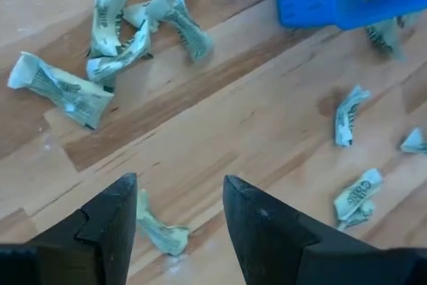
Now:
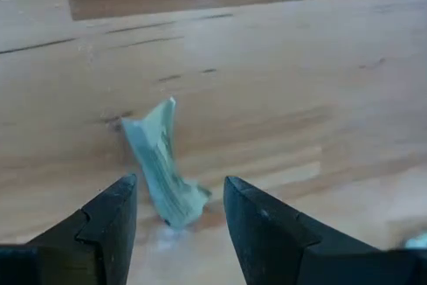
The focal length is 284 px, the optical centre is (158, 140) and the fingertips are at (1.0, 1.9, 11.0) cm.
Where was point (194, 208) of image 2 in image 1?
[181, 240]
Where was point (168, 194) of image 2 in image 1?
[162, 238]
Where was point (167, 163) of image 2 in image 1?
[153, 222]
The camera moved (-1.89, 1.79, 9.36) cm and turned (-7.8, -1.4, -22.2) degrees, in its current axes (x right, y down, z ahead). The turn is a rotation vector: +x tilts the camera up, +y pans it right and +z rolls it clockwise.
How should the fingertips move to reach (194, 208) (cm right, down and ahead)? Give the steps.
Same point in image 1: (181, 240)
Lens distortion: small
Corrected for the turn = (181, 240) rotated by (7.8, 1.4, 22.2) degrees = (156, 202)
Disparity in x = 156 − 194 = -38 px
Pixels from centre = 156 − 158 = -2 px
Depth = (focal length × move right − pixels from centre × move ahead) / disparity = (284 × (-1.89) − (-2) × 9.36) / (-38) = (-536.76 − (-18.72)) / (-38) = -518.04 / (-38) = 13.6 cm
Right of the camera = (x − centre x) × depth / focal length = (194 − 158) × 13.6 / 284 = 1.7 cm
Down from the camera = (y − centre y) × depth / focal length = (208 − 140) × 13.6 / 284 = 3.3 cm
Offset = (right, down, depth) − fingertips = (1.7, 3.3, 13.6) − (1.0, 1.9, 11.0) = (0.7, 1.4, 2.6) cm
If I closed now, would that point be between the fingertips? no
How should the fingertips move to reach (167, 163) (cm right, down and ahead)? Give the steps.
Same point in image 1: (153, 222)
Lens distortion: small
Corrected for the turn = (153, 222) rotated by (7.8, 1.4, 22.2) degrees = (137, 176)
Disparity in x = 137 − 167 = -30 px
Pixels from centre = 137 − 158 = -21 px
Depth = (focal length × move right − pixels from centre × move ahead) / disparity = (284 × (-1.89) − (-21) × 9.36) / (-30) = (-536.76 − (-196.56)) / (-30) = -340.2 / (-30) = 11.3 cm
Right of the camera = (x − centre x) × depth / focal length = (167 − 158) × 11.3 / 284 = 0.4 cm
Down from the camera = (y − centre y) × depth / focal length = (163 − 140) × 11.3 / 284 = 0.9 cm
Offset = (right, down, depth) − fingertips = (0.4, 0.9, 11.3) − (1.0, 1.9, 11.0) = (-0.6, -1.0, 0.3) cm
If I closed now, would that point be between the fingertips? maybe
